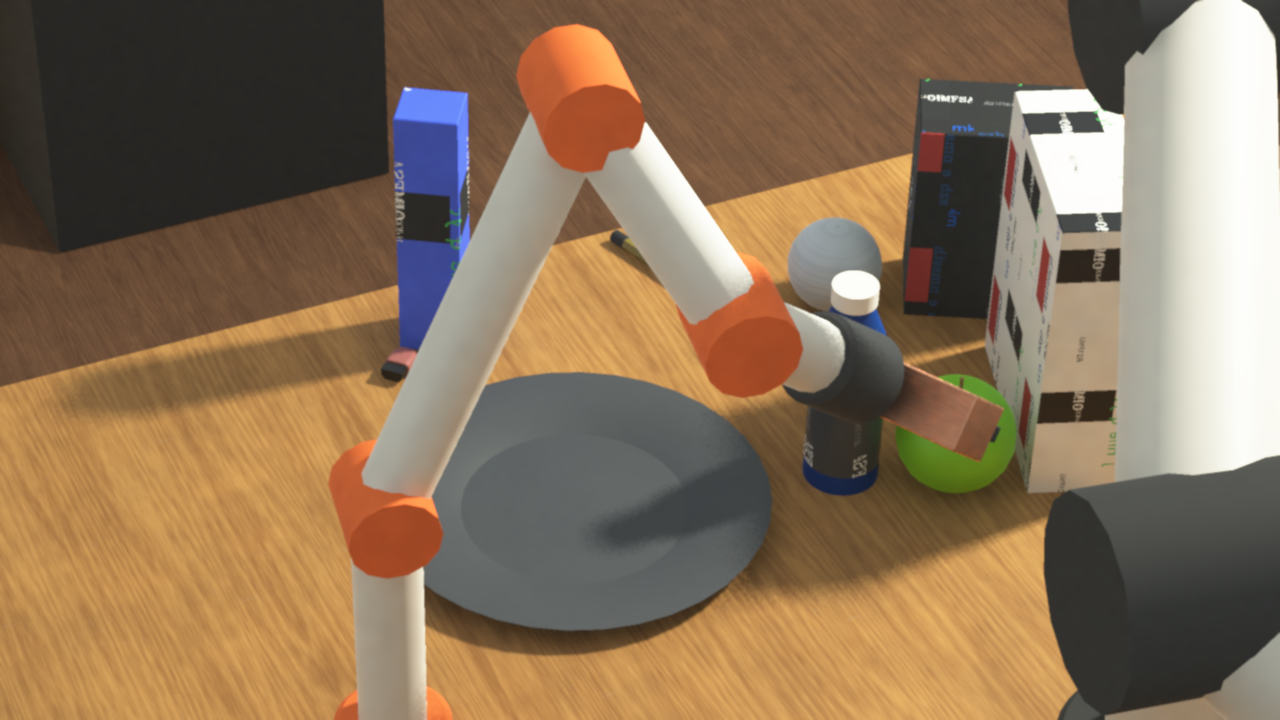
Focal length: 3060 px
### please estimate depth for the box at x=429, y=203
No need to be exact.
approximately 2.0 meters

### Estimate the distance that separates the surface at x=376, y=653 and the plate at x=594, y=503. No need to be exact.
approximately 0.3 meters

### How far is the plate at x=594, y=503 from where the picture was taken? No need to be exact.
approximately 2.0 meters

### In this picture, how far from the camera is the plug at x=398, y=364? No need to be exact.
approximately 2.1 meters

